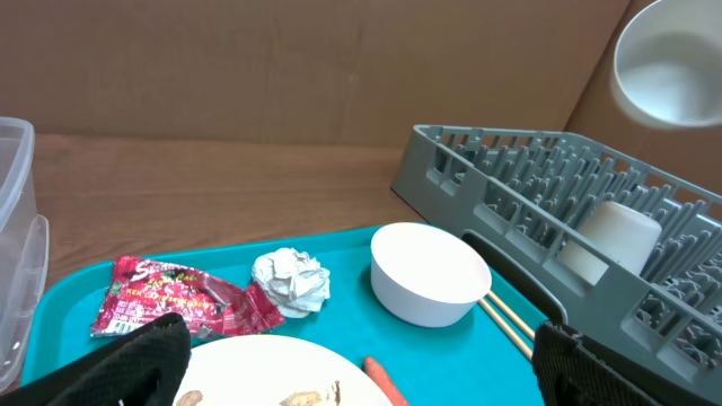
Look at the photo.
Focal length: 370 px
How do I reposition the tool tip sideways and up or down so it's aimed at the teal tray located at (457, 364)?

8.2 cm to the right; 18.9 cm down

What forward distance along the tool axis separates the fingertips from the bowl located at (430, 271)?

Approx. 21.5 cm

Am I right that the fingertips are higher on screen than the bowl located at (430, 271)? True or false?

False

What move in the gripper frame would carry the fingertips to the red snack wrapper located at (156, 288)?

15.8 cm to the left; 10.9 cm down; 15.2 cm forward

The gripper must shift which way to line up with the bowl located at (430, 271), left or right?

Right

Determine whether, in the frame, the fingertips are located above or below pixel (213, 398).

Above

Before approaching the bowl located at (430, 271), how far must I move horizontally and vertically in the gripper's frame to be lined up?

6.5 cm to the right; 13.9 cm down

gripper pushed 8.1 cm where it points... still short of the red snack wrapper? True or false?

True

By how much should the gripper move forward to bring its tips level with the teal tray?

Approx. 14.9 cm

